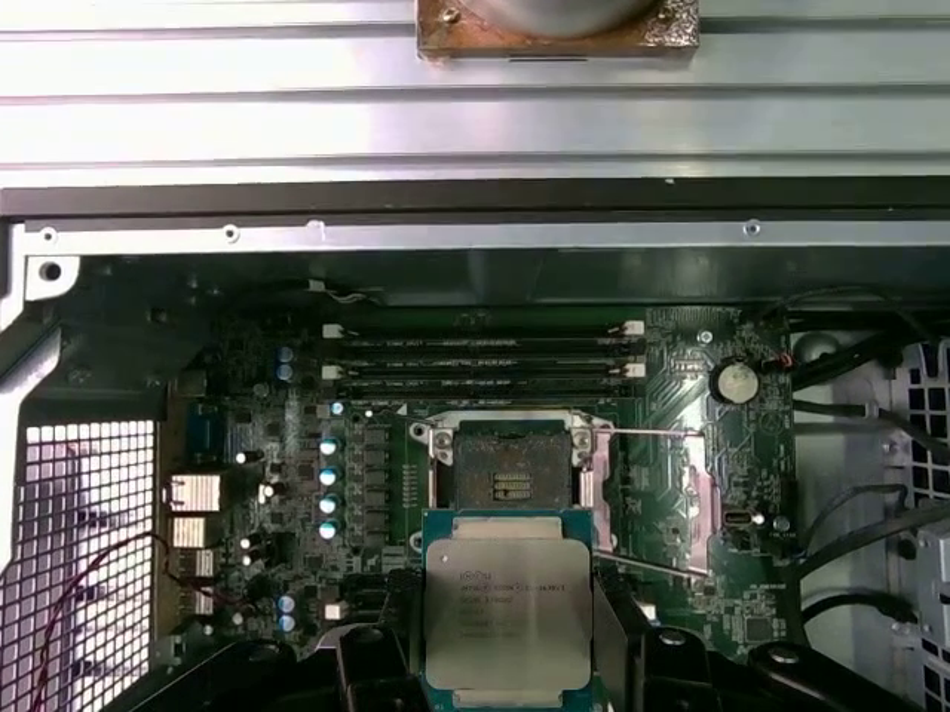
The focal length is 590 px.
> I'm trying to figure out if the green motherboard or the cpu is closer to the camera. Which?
cpu
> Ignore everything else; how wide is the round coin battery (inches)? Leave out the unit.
1.0
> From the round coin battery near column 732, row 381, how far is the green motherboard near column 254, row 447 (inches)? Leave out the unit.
9.6
